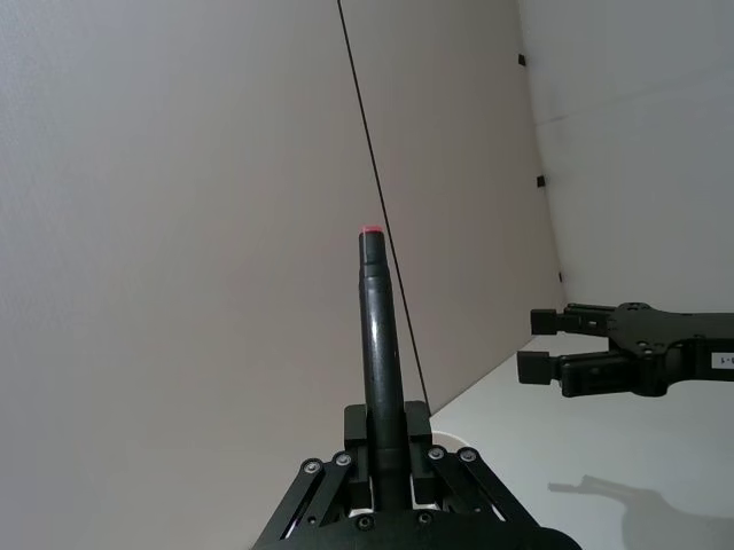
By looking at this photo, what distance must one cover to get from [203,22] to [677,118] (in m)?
0.608

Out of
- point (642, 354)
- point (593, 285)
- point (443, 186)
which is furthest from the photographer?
point (593, 285)

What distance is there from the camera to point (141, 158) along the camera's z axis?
14.01 inches

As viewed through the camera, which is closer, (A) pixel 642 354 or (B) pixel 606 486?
(A) pixel 642 354

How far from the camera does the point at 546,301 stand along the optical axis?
0.782m

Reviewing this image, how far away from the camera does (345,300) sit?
1.600ft

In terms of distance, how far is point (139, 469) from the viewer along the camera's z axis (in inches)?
13.64

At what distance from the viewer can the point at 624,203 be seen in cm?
69.1

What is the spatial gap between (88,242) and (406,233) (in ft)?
1.110

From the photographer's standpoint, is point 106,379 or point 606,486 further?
point 606,486

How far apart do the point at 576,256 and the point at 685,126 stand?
249 mm

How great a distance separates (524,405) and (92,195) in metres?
0.501

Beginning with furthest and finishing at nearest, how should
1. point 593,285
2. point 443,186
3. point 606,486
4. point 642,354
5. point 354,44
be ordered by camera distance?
point 593,285, point 443,186, point 354,44, point 606,486, point 642,354

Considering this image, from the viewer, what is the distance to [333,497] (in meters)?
0.129

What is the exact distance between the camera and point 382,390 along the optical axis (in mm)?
161

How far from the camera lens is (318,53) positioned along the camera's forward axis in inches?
18.63

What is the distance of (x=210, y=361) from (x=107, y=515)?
13.0 centimetres

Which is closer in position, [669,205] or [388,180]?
[388,180]

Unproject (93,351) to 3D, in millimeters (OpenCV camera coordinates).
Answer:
(-202, 61, 329)

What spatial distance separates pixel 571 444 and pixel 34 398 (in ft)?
1.520

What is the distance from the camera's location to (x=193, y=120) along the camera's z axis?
38.4 centimetres

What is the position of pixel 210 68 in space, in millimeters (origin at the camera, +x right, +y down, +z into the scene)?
(-139, -176, 395)

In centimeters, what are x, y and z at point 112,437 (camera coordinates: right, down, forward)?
(-19.2, 12.7, 33.5)
